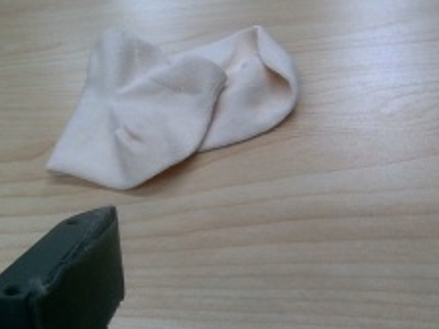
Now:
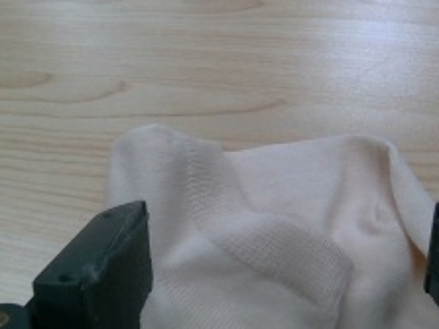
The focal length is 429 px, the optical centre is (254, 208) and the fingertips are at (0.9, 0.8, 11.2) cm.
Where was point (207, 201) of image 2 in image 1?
[148, 66]
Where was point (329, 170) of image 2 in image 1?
[228, 48]
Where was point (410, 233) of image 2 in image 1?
[269, 68]
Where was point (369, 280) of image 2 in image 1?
[239, 85]
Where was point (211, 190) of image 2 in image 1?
[150, 61]
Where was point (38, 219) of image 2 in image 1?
[55, 119]
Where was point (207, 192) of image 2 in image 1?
[148, 62]
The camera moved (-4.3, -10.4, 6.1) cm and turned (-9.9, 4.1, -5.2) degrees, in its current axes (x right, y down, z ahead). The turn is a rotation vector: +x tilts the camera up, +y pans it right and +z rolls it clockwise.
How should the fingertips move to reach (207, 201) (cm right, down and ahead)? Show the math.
Match in image 1: (148, 66)
Lens distortion: small
Without the rotation = (148, 66) rotated by (9.9, -4.1, 5.2) degrees = (123, -38)
Disparity in y = -38 - 201 = -239 px
Pixels from centre = -38 - 208 = -246 px
Depth = (focal length × move down - pixels from centre × move ahead) / disparity = (429 × (-10.4) - (-246) × 6.1) / (-239) = (-4461.6 - (-1500.6)) / (-239) = -2961 / (-239) = 12.4 cm
Right of the camera = (x - centre x) × depth / focal length = (207 - 254) × 12.4 / 429 = -1.4 cm
Down from the camera = (y - centre y) × depth / focal length = (201 - 208) × 12.4 / 429 = -0.2 cm
Offset = (right, down, depth) - fingertips = (-1.4, -0.2, 12.4) - (0.9, 0.8, 11.2) = (-2.3, -1.0, 1.2) cm
Between the fingers? maybe
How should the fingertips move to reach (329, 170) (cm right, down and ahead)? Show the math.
Match in image 1: (228, 48)
Lens distortion: small
Without the rotation = (228, 48) rotated by (9.9, -4.1, 5.2) degrees = (213, -48)
Disparity in y = -48 - 170 = -218 px
Pixels from centre = -48 - 208 = -256 px
Depth = (focal length × move down - pixels from centre × move ahead) / disparity = (429 × (-10.4) - (-256) × 6.1) / (-218) = (-4461.6 - (-1561.6)) / (-218) = -2900 / (-218) = 13.3 cm
Right of the camera = (x - centre x) × depth / focal length = (329 - 254) × 13.3 / 429 = 2.3 cm
Down from the camera = (y - centre y) × depth / focal length = (170 - 208) × 13.3 / 429 = -1.2 cm
Offset = (right, down, depth) - fingertips = (2.3, -1.2, 13.3) - (0.9, 0.8, 11.2) = (1.4, -2.0, 2.1) cm
Between the fingers? no
